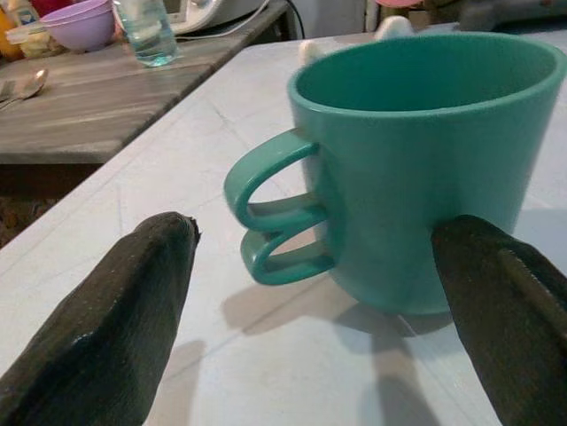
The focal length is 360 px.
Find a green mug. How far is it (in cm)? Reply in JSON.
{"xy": [418, 132], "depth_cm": 8.7}
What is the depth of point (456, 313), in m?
0.09
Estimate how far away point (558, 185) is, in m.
0.20
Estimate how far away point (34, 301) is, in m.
0.20
